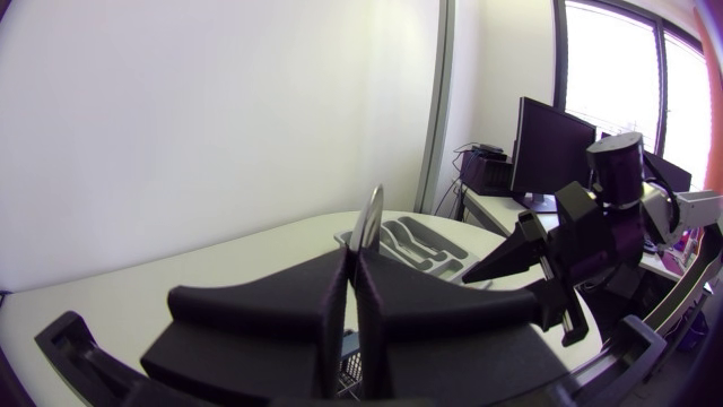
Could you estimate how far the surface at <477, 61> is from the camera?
roughly 168.0 cm
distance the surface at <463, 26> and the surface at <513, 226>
roughly 138.6 cm
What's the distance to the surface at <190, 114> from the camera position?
roughly 52.3 cm
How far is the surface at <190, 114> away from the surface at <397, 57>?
roughly 83.4 cm
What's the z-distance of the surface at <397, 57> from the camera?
roughly 98.3 cm
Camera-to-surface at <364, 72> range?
roughly 88.6 cm
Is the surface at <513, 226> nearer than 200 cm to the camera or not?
yep
